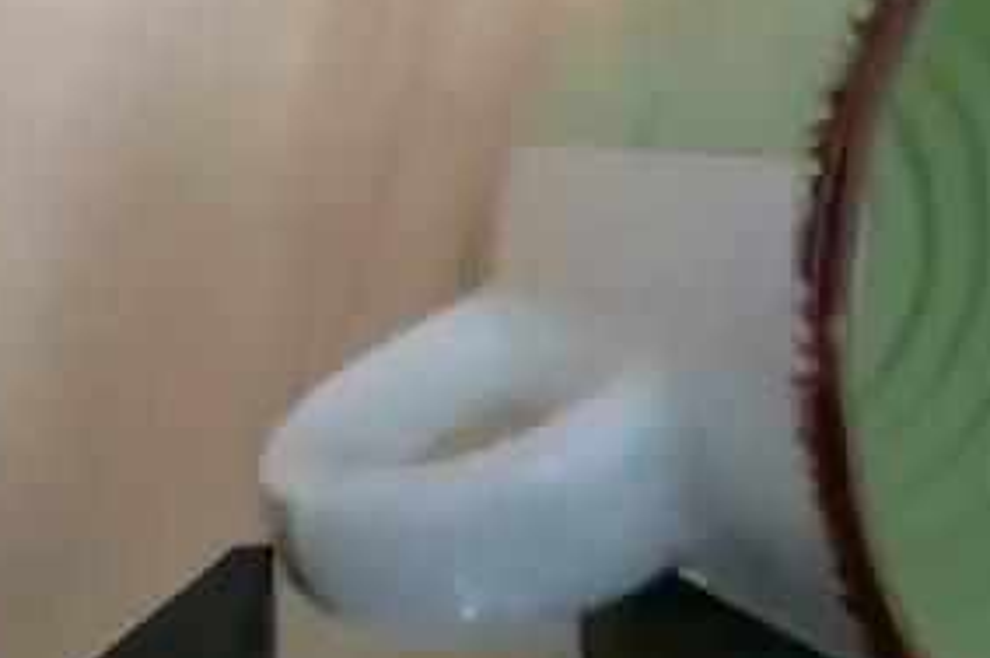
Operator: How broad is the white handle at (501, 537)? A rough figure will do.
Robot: About 3 cm.
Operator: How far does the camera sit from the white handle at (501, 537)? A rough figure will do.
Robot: About 8 cm.
